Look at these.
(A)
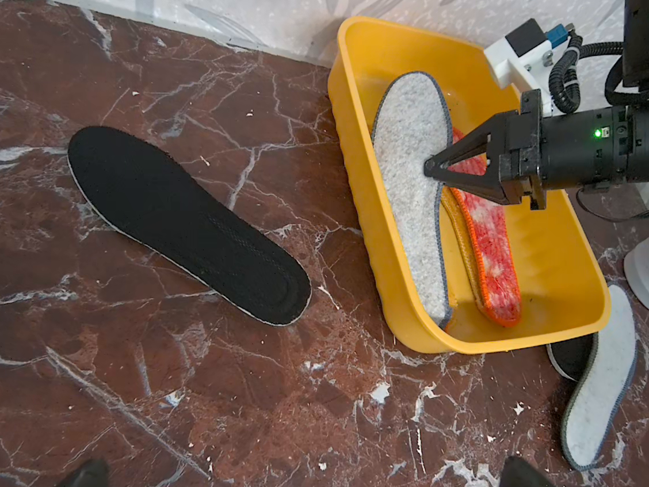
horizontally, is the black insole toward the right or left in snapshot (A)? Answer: left
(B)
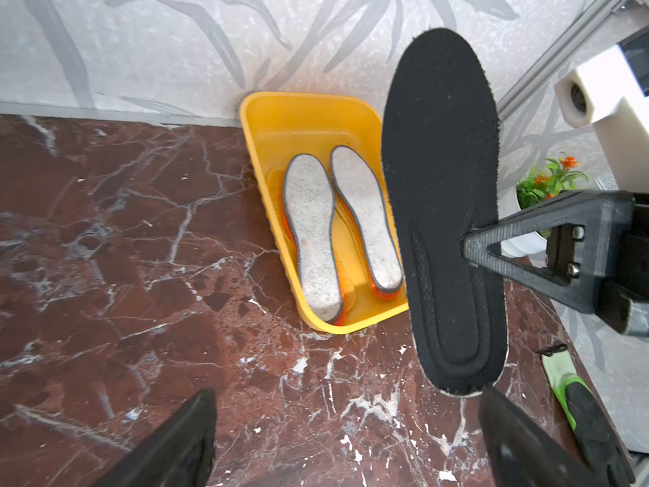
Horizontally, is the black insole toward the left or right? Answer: right
